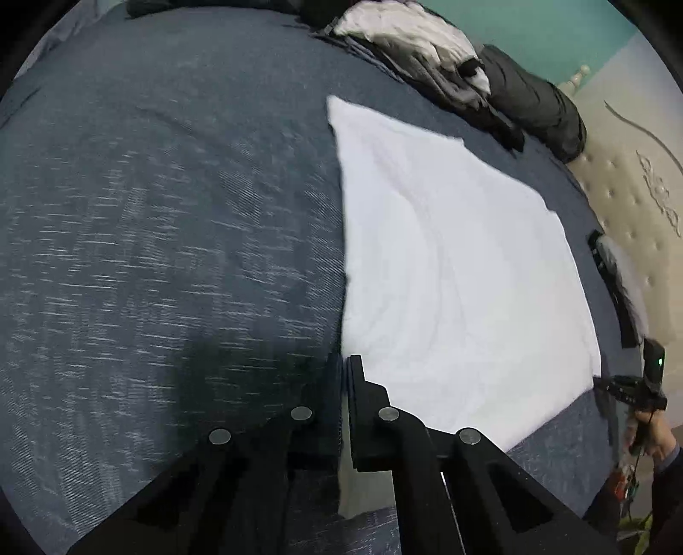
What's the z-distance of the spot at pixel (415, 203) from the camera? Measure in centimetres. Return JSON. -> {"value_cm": 19.6}
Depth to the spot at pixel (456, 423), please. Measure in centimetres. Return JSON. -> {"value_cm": 14.3}
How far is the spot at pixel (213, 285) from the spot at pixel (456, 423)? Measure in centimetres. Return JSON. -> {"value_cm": 16.3}
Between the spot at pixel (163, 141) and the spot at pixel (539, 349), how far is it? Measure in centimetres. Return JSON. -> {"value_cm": 37.3}
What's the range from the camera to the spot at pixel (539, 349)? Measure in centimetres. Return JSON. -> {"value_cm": 20.8}
